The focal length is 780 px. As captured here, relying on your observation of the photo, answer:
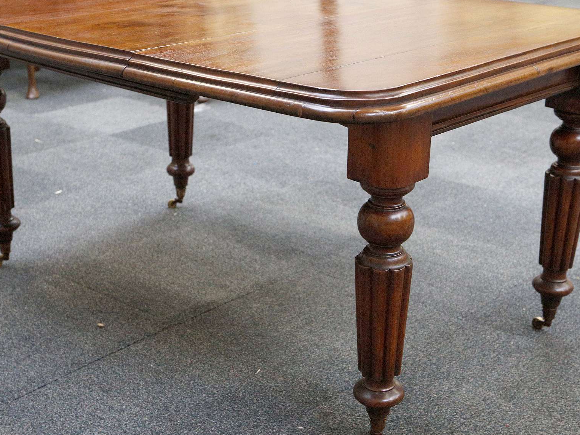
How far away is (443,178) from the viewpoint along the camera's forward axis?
2334 millimetres

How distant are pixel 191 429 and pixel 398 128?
0.60m

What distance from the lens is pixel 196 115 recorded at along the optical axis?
2.95m

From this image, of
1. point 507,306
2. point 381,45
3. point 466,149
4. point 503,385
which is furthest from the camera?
point 466,149

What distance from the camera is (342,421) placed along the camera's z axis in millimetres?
1279

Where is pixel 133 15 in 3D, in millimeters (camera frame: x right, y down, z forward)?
(-290, -375, 1439)

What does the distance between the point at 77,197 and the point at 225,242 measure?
1.73ft

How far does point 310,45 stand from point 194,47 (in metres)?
0.17

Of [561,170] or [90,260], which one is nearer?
[561,170]

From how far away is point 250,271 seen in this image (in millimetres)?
1786

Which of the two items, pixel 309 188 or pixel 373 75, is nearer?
pixel 373 75

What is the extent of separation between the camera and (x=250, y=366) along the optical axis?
143cm

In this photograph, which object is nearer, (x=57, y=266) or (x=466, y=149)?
(x=57, y=266)

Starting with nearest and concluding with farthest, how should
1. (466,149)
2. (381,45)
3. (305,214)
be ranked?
1. (381,45)
2. (305,214)
3. (466,149)

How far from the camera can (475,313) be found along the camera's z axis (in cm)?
161

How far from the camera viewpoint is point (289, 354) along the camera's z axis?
1464 millimetres

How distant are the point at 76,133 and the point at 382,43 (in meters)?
1.83

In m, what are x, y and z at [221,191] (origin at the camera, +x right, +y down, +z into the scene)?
(-0.20, -0.07, 2.23)

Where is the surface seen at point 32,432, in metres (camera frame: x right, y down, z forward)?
(-0.41, 0.34, 1.24)

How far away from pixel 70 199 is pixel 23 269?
1.39ft

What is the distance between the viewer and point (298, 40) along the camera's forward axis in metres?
1.20

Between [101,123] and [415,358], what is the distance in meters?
1.81

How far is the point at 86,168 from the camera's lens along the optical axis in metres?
2.42
